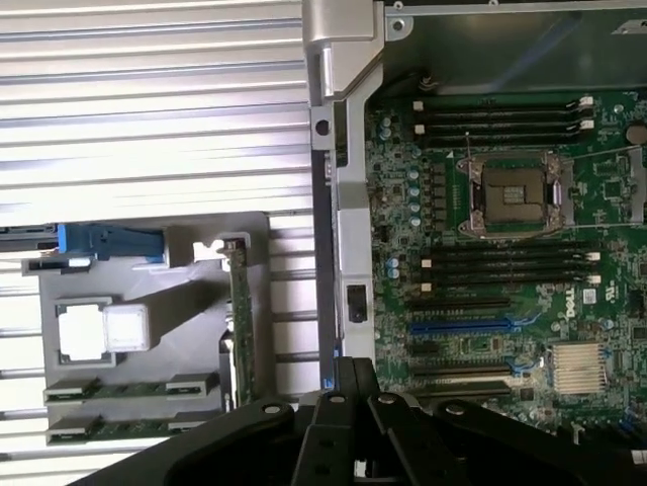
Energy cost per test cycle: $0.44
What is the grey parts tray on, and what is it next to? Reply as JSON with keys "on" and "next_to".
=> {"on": "ridged metal surface", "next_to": "open computer chassis"}
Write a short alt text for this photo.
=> A black gripper reaches over an open computer chassis beside a grey tray of parts on a ridged metal surface.
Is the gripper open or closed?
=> The gripper looks closed, with its fingers together.
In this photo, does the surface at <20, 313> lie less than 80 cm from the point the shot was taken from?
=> yes
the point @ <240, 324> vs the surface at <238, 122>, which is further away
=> The farther one is the surface at <238, 122>.
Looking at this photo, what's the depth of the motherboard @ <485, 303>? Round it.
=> Around 35 cm.
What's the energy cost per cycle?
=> $0.44
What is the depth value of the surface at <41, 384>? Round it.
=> 38 cm from the camera.
